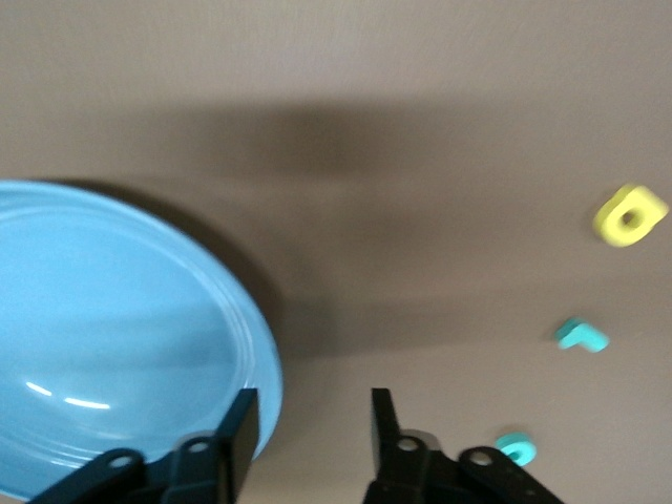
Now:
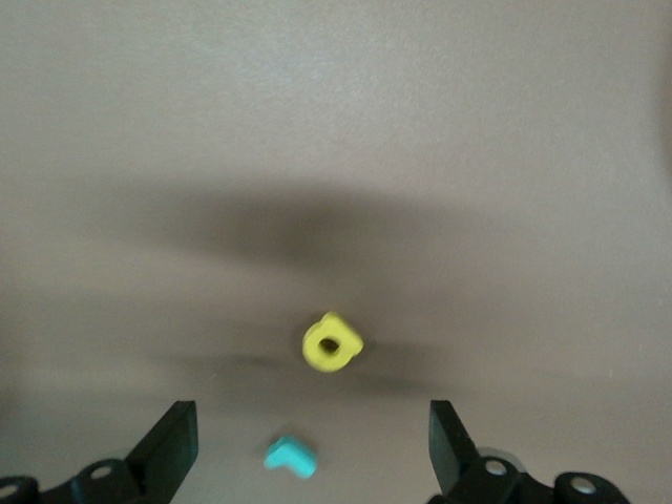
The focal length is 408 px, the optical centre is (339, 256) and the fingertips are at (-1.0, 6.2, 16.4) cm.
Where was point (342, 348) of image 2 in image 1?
[645, 217]
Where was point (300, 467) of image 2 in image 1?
[593, 342]
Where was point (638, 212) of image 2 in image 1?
out of view
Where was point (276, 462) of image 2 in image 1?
[571, 342]
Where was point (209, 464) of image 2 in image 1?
[501, 356]
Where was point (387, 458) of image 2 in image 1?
out of view
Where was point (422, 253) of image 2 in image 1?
out of view
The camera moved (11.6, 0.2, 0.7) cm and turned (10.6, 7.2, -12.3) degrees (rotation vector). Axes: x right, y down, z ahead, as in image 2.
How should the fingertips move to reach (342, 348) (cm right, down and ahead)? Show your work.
Match in image 1: (645, 217)
Lens distortion: small
Without the rotation = (645, 217) rotated by (-10.6, -7.2, 12.3) degrees = (568, 349)
Shift in x = 568 − 342 = 226 px
Pixels from centre = 568 − 339 = 229 px
Depth = (focal length × move right − pixels from centre × move ahead) / shift = (408 × 11.6 − 229 × 0.7) / 226 = (4732.8 − 160.3) / 226 = 4572.5 / 226 = 20.2 cm
Right of the camera = (x − centre x) × depth / focal length = (342 − 339) × 20.2 / 408 = 0.1 cm
Down from the camera = (y − centre y) × depth / focal length = (348 − 256) × 20.2 / 408 = 4.6 cm
From the fingertips = (right, down, depth) − fingertips = (0.1, 4.6, 20.2) − (-1.0, 6.2, 16.4) = (1.1, -1.6, 3.8) cm
Would the fingertips close on that exact spot? no
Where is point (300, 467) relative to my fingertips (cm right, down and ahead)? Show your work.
Match in image 1: (593, 342)
Lens distortion: small
Without the rotation = (593, 342) rotated by (-10.6, -7.2, 12.3) degrees = (510, 464)
Shift in x = 510 − 300 = 210 px
Pixels from centre = 510 − 339 = 171 px
Depth = (focal length × move right − pixels from centre × move ahead) / shift = (408 × 11.6 − 171 × 0.7) / 210 = (4732.8 − 119.7) / 210 = 4613.1 / 210 = 22.0 cm
Right of the camera = (x − centre x) × depth / focal length = (300 − 339) × 22.0 / 408 = -2.1 cm
Down from the camera = (y − centre y) × depth / focal length = (467 − 256) × 22.0 / 408 = 11.4 cm
From the fingertips = (right, down, depth) − fingertips = (-2.1, 11.4, 22.0) − (-1.0, 6.2, 16.4) = (-1.1, 5.2, 5.6) cm
Would the fingertips close on that exact spot? no
